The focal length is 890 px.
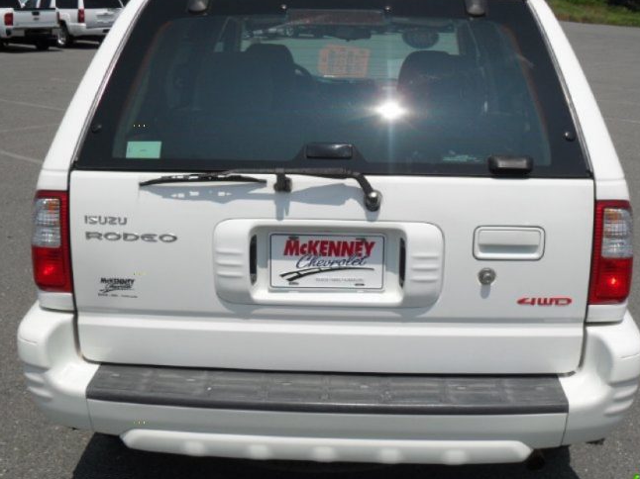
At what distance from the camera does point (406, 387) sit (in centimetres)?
285

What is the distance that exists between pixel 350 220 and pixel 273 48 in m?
0.93

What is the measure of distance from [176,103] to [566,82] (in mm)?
1413

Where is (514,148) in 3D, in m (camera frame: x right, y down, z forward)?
(0.63, -0.30, 2.88)

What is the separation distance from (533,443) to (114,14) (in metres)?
27.9

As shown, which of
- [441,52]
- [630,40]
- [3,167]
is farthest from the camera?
[630,40]

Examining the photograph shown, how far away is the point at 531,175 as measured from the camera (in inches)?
110

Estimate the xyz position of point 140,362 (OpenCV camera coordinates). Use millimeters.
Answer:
(-596, 408, 2956)

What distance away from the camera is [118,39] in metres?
3.13

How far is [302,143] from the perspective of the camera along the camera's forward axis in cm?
290

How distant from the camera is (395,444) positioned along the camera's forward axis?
9.10 ft

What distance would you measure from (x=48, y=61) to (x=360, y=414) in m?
23.3

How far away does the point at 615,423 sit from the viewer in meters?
2.89

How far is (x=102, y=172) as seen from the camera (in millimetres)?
2844

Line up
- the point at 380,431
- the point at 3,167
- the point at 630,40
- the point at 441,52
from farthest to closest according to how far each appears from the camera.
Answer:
the point at 630,40, the point at 3,167, the point at 441,52, the point at 380,431

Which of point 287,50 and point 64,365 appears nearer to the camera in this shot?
point 64,365

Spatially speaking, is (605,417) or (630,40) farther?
(630,40)

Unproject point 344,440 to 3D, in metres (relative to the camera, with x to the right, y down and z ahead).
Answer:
(0.08, 0.63, 2.78)

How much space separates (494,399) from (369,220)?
69 cm

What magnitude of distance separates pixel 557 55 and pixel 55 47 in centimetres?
2905

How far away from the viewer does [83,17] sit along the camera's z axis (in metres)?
28.5

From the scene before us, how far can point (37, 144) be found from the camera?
36.2 ft

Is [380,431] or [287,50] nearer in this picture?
[380,431]
